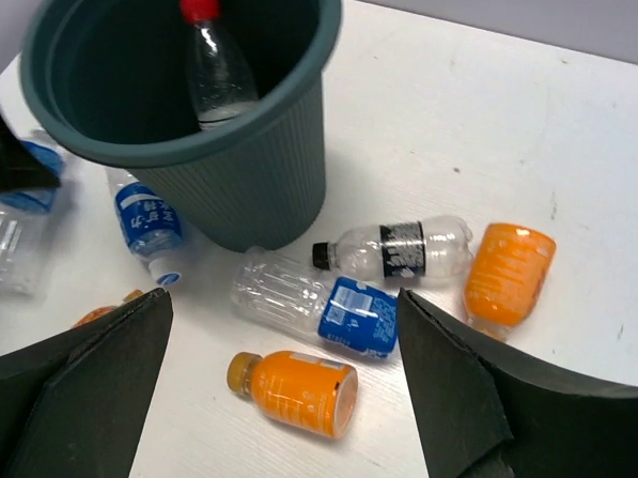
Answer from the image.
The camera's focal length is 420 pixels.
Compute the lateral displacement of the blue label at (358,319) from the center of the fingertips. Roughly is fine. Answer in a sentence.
The left/right displacement of the blue label at (358,319) relative to the tool tip is 6 cm right.
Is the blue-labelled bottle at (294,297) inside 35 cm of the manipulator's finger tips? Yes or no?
Yes
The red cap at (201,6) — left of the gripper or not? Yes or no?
Yes
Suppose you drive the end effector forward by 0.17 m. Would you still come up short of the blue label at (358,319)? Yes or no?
No
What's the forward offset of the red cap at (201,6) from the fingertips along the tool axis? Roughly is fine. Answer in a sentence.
In the pointing direction, the distance still to close between the jaws and the red cap at (201,6) is 31 cm.
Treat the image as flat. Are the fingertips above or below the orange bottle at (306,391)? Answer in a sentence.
In the image, the fingertips are above the orange bottle at (306,391).
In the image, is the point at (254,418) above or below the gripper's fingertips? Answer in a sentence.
In the image, the point at (254,418) is below the gripper's fingertips.
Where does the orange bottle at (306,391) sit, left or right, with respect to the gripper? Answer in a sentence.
To grasp the orange bottle at (306,391), the jaws have to slide right.
